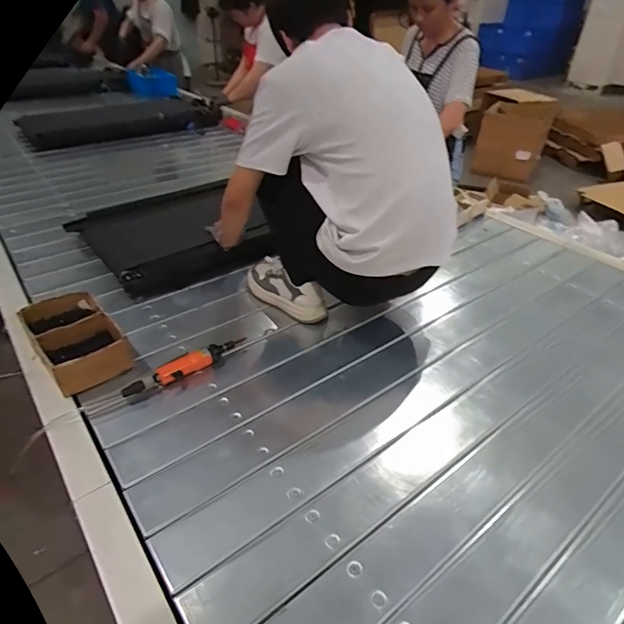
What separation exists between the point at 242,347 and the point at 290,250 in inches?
20.51

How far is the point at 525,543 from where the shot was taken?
2.326ft

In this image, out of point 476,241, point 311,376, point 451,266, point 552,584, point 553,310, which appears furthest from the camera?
point 476,241

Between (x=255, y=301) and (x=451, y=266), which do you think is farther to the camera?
(x=451, y=266)

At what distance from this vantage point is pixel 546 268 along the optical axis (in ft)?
4.84

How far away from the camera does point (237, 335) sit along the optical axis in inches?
42.34

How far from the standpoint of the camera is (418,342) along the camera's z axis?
1117 millimetres

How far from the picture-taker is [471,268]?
1442 millimetres

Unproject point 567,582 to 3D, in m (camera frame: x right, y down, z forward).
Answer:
(0.378, 0.402, 0.666)

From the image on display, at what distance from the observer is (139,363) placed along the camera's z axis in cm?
102.0

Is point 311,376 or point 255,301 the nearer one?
point 311,376

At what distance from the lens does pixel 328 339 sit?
111.4 centimetres

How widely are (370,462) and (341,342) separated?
34.6cm

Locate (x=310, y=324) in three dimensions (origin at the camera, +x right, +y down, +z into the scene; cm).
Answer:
(-0.5, 3.3, 116.0)

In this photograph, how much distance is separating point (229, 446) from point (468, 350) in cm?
61.7

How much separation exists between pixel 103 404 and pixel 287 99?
2.405 feet

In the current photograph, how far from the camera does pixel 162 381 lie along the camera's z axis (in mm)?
949

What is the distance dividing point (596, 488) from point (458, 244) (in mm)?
951

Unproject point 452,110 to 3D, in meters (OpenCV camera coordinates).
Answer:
(0.560, -0.804, 1.787)

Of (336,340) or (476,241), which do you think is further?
(476,241)

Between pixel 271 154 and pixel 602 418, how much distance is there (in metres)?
0.88

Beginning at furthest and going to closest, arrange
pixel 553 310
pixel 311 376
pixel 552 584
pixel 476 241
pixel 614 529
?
pixel 476 241, pixel 553 310, pixel 311 376, pixel 614 529, pixel 552 584

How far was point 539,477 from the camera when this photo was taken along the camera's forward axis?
0.81 meters
